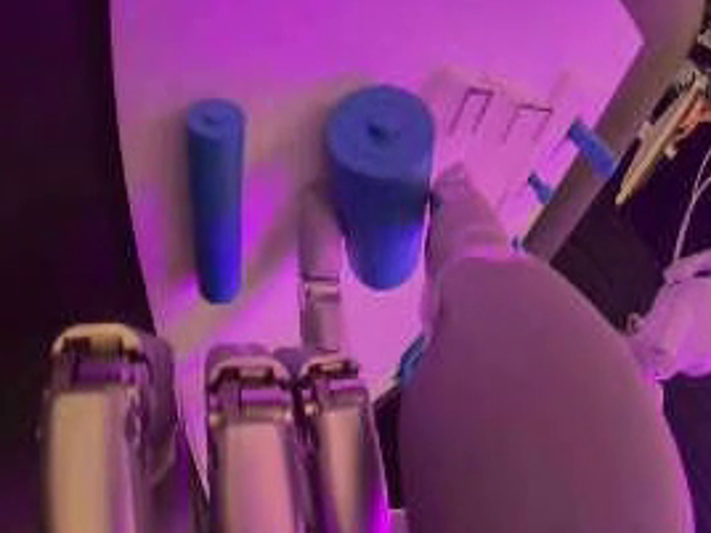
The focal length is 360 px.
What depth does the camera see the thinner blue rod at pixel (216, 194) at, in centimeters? 7.6 cm
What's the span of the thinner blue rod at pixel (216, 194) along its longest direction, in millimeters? 47 mm
